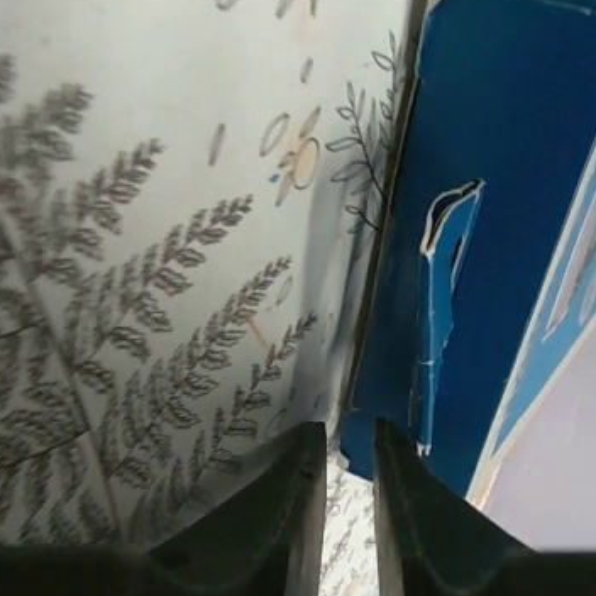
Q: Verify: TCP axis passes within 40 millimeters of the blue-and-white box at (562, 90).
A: no
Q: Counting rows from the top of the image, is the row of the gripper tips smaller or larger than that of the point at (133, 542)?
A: smaller
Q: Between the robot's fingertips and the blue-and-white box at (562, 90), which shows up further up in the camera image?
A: the blue-and-white box at (562, 90)
